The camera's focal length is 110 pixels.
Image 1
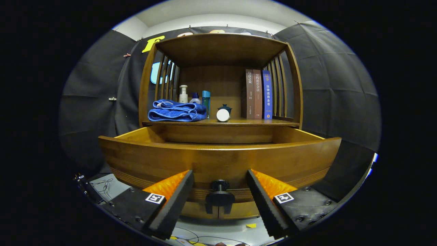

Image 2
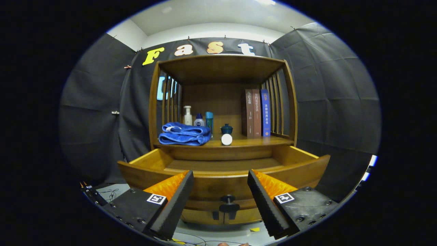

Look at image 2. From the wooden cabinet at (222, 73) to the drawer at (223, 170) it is 51.6 cm.
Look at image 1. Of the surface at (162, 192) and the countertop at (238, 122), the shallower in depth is the surface at (162, 192).
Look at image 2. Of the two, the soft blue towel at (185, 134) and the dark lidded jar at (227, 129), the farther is the dark lidded jar.
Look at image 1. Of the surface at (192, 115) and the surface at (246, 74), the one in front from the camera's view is the surface at (192, 115).
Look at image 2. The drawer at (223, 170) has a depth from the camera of 38.3 cm.
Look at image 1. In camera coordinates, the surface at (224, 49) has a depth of 38.9 cm.
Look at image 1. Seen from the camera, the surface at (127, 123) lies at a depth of 89.3 cm.
